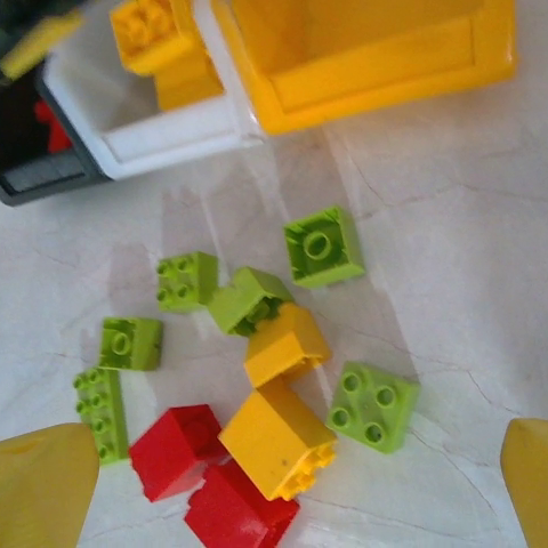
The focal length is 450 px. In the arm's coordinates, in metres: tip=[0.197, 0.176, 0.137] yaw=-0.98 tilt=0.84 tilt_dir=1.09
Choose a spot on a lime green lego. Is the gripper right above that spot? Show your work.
Lime green lego: at (372, 404)
Going straight down, the gripper lands at: (429, 414)
Offset right in the image: about -0.020 m
Offset up in the image: about 0.005 m
Image right, in the arm's axes = (cos(yaw), sin(yaw)) = (cos(-0.98), sin(-0.98)) = (0.557, -0.830)
Image up, in the arm's axes = (-sin(yaw), cos(yaw)) = (0.830, 0.557)
Move = offset right * image right + offset up * image up = -0.020 * (0.557, -0.830) + 0.005 * (0.830, 0.557) = (-0.007, 0.019) m
New position = tip + move = (0.197, 0.176) + (-0.007, 0.019) = (0.190, 0.195) m
Length of the move = sqrt((-0.007)^2 + 0.019^2) = 0.02025 m
Lined up (within 0.02 m)? 0.02025 >= 0.02, so no
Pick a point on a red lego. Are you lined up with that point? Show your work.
Red lego: at (170, 457)
Going straight down, the gripper lands at: (429, 414)
Offset right in the image: about -0.124 m
Offset up in the image: about -0.022 m
Image right, in the arm's axes = (cos(yaw), sin(yaw)) = (cos(-0.98), sin(-0.98)) = (0.557, -0.830)
Image up, in the arm's axes = (-sin(yaw), cos(yaw)) = (0.830, 0.557)
Move = offset right * image right + offset up * image up = -0.124 * (0.557, -0.830) + (-0.022) * (0.830, 0.557) = (-0.087, 0.091) m
New position = tip + move = (0.197, 0.176) + (-0.087, 0.091) = (0.110, 0.267) m
Length of the move = sqrt((-0.087)^2 + 0.091^2) = 0.126 m
Lined up (within 0.02 m)? 0.126 >= 0.02, so no
